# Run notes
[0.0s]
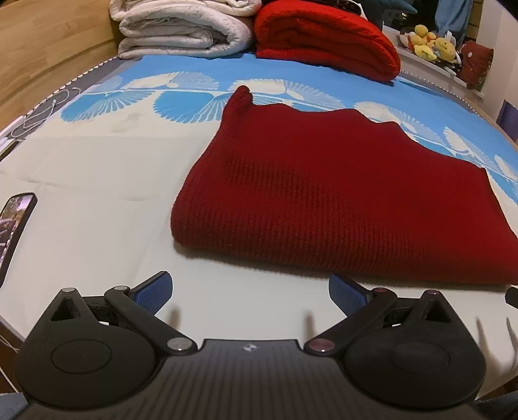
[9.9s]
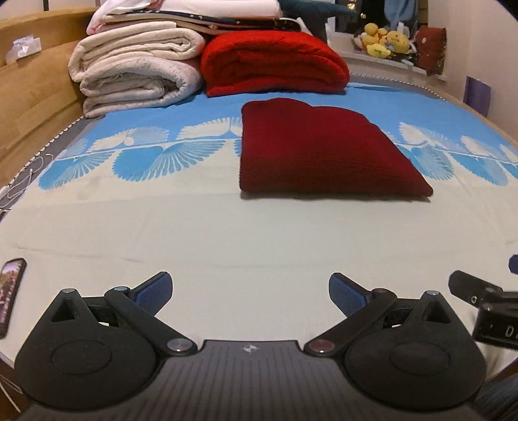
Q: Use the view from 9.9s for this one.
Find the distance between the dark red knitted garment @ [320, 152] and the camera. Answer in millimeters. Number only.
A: 350
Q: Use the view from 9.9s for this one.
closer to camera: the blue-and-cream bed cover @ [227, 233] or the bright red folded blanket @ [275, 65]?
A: blue-and-cream bed cover
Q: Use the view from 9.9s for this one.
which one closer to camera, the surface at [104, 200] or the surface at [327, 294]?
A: surface at [327, 294]
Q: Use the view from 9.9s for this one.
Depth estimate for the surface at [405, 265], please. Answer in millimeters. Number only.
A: 264
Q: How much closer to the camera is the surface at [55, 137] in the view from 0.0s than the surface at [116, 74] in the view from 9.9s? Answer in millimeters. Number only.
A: 354
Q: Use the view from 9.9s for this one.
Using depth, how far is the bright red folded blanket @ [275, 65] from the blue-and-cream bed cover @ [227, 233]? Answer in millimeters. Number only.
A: 726
